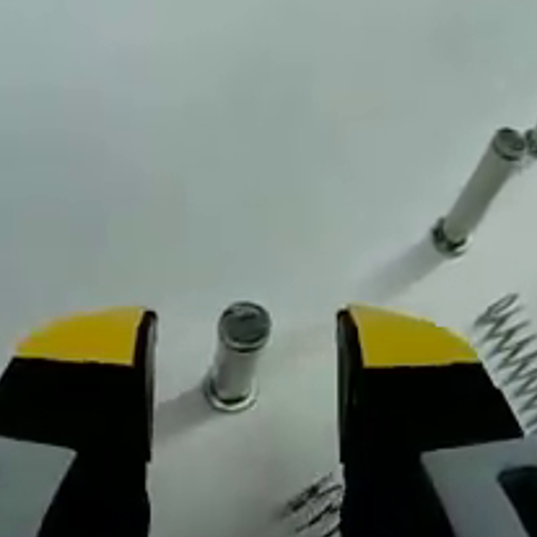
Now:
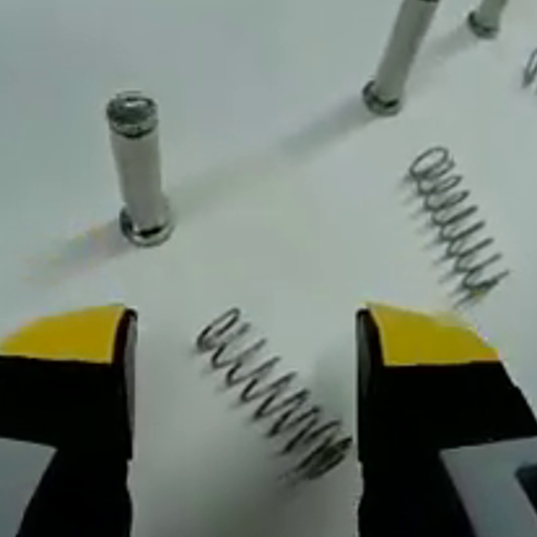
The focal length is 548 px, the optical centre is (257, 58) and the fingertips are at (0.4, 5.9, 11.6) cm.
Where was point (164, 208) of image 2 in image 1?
[249, 380]
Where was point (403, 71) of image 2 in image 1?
[476, 216]
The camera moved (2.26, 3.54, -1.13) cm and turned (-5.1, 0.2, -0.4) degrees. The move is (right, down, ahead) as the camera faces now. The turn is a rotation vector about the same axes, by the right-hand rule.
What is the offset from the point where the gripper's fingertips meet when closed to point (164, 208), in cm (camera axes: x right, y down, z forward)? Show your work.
In image 1: (249, 380)
Lens distortion: too large to triangulate
Depth by eye ≈ 15.3 cm
Right of the camera ≈ -2.7 cm
Down from the camera ≈ 4.4 cm
From the fingertips = (right, down, depth) - fingertips = (-2.7, 4.4, 15.3) - (0.4, 5.9, 11.6) = (-3.1, -1.5, 3.7) cm
If I closed now, would that point be between the fingertips? no
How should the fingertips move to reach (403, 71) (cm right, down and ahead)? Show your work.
In image 1: (476, 216)
Lens distortion: too large to triangulate
Depth by eye ≈ 19.0 cm
Right of the camera = (x - centre x) × depth / focal length = (403 - 257) × 19.0 / 548 = 5.1 cm
Down from the camera = (y - centre y) × depth / focal length = (71 - 58) × 19.0 / 548 = 0.5 cm
From the fingertips = (right, down, depth) - fingertips = (5.1, 0.5, 19.0) - (0.4, 5.9, 11.6) = (4.7, -5.4, 7.4) cm
If I closed now, would that point be between the fingertips? no
